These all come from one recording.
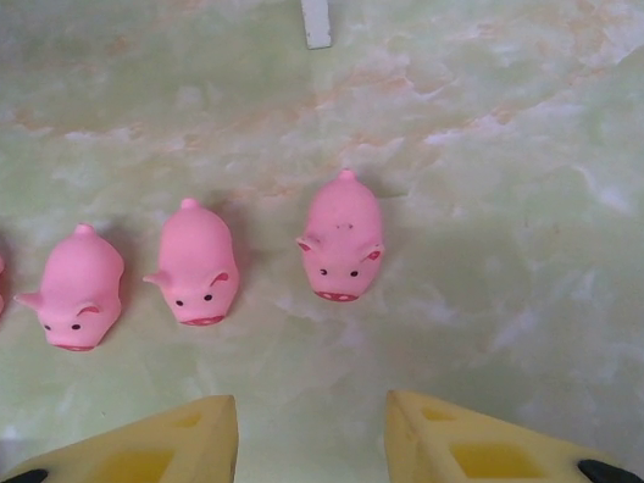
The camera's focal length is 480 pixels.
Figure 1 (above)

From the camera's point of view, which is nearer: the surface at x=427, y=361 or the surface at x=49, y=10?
surface at x=427, y=361
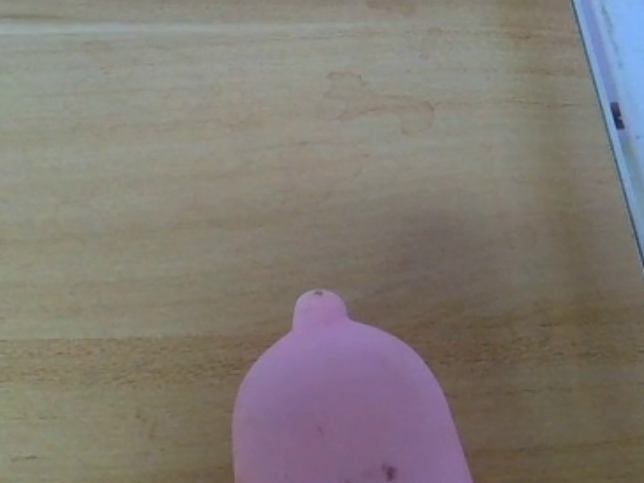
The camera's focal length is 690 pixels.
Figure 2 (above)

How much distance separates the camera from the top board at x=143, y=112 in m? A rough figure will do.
0.14
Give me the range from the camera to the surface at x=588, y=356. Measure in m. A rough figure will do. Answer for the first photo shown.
0.18
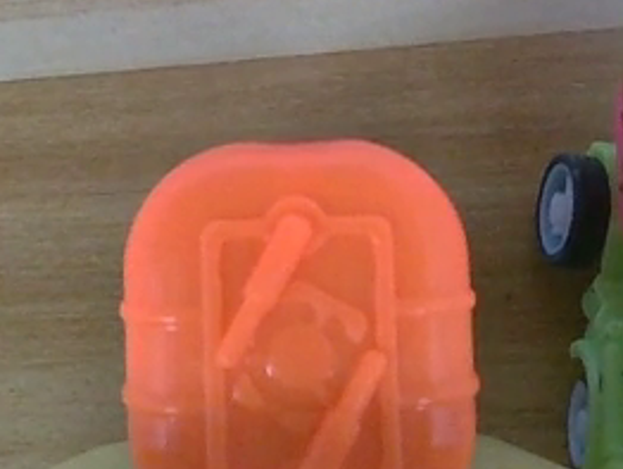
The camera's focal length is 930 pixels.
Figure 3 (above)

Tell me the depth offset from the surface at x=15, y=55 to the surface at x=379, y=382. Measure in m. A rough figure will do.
-0.06
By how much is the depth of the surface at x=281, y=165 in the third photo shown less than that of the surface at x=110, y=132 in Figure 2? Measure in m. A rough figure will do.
0.06
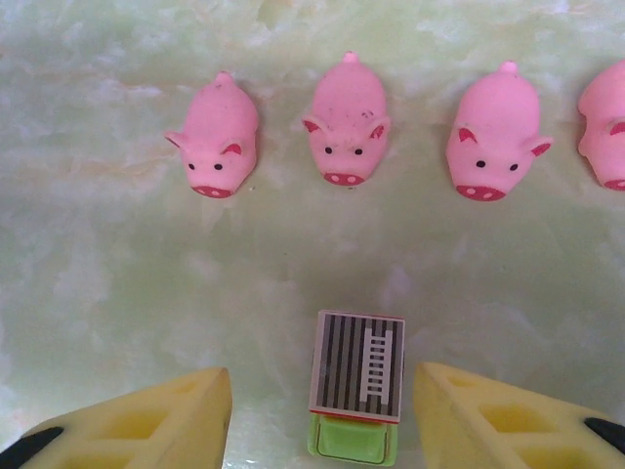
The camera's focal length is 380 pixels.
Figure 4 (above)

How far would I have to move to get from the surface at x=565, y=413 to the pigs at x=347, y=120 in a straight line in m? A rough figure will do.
0.11
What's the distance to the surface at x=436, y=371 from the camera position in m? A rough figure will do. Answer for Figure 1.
0.19
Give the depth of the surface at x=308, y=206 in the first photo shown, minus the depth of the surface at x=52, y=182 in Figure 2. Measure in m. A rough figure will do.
0.08
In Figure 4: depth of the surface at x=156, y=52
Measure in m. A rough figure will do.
0.19
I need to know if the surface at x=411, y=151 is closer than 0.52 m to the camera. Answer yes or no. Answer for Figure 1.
yes
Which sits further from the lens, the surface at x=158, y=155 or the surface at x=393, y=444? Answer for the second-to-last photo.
surface at x=158, y=155
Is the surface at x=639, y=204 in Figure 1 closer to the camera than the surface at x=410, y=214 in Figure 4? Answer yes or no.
no
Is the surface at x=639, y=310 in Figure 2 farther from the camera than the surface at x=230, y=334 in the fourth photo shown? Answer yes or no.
no
